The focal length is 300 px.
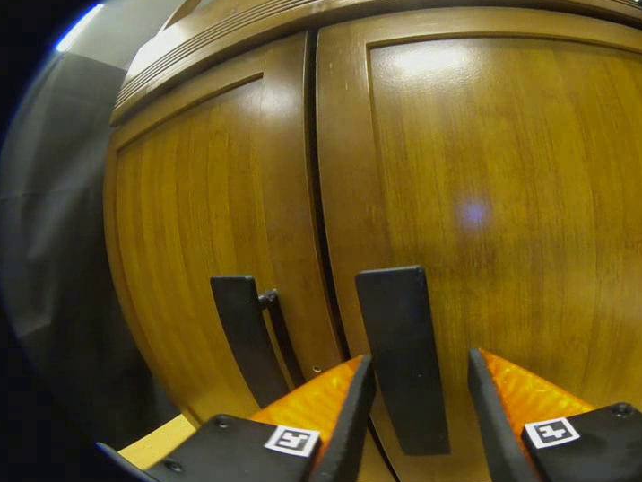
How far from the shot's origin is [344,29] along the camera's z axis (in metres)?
0.131

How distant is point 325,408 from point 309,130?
0.148m

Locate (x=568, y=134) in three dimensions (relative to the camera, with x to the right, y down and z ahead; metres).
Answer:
(0.116, -0.062, 0.091)

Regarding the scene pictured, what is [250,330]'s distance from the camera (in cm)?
13.5

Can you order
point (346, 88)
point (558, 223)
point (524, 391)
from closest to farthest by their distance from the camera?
point (524, 391), point (558, 223), point (346, 88)

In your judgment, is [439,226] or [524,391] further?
[439,226]

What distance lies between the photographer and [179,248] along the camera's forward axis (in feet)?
0.643

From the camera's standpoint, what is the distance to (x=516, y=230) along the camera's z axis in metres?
0.109

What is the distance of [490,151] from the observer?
0.110 m

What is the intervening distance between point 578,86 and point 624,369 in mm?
202

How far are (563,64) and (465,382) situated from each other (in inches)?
8.48

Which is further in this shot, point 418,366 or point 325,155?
point 325,155

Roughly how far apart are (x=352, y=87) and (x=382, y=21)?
59mm

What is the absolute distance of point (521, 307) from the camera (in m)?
0.112

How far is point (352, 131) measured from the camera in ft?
0.443

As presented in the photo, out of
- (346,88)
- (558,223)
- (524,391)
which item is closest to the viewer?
(524,391)

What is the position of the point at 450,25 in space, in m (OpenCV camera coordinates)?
(0.059, -0.140, 0.106)

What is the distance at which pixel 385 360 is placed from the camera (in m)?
0.118

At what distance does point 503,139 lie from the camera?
10.6 cm

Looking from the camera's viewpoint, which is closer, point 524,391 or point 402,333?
point 524,391

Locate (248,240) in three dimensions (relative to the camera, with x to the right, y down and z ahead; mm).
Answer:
(-43, 0, 167)

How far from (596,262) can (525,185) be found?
0.061 meters

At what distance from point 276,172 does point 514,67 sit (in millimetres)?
144
